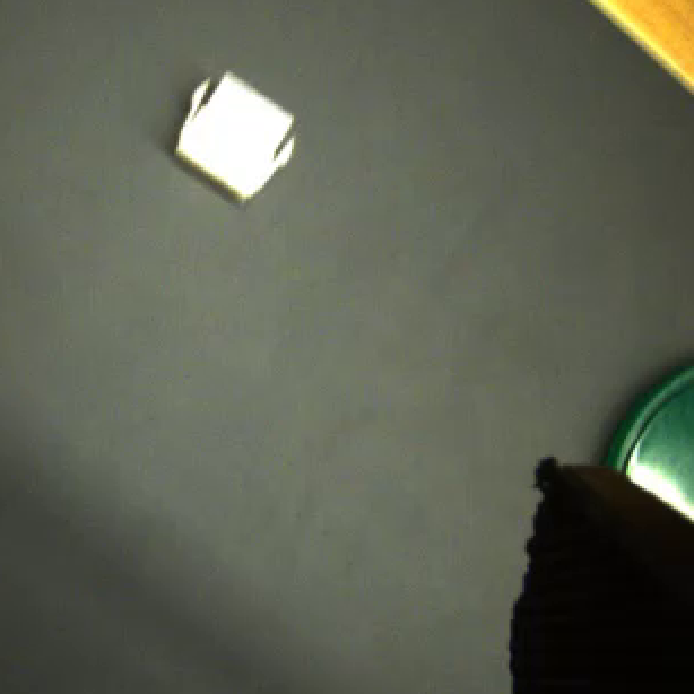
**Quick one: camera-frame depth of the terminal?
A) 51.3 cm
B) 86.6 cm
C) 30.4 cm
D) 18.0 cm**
C

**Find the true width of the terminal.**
2.6 cm.

